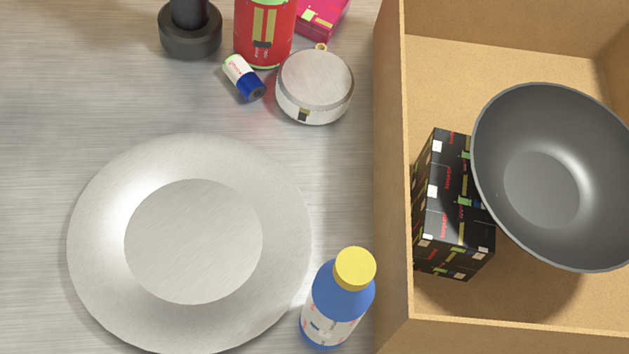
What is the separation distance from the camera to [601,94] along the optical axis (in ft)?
2.497

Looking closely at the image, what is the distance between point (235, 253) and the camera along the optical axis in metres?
0.593

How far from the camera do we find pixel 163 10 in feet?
2.256

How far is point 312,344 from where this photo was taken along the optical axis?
561 millimetres

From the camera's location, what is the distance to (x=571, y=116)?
24.07 inches

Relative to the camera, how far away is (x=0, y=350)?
52.6 centimetres

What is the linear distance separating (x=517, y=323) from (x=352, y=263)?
13.9 cm

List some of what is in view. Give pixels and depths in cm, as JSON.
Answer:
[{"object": "can", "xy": [314, 86], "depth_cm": 66.5}, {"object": "bottle", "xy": [338, 298], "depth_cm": 46.4}, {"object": "battery", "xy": [243, 78], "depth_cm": 67.1}, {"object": "bowl", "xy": [555, 175], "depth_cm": 60.5}]

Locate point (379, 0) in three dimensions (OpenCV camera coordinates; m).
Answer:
(0.083, -0.226, 0.792)

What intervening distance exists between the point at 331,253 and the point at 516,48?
1.228ft

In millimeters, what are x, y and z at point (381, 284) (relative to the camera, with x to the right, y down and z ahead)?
(61, 98, 567)

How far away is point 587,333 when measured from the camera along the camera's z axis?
478mm

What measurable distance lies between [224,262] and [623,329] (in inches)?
15.64

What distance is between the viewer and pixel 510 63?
2.510 feet

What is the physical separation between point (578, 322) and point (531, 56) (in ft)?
1.109

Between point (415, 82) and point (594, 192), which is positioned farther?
point (415, 82)

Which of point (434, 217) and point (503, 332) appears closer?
point (503, 332)

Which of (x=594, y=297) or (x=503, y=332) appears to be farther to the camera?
(x=594, y=297)
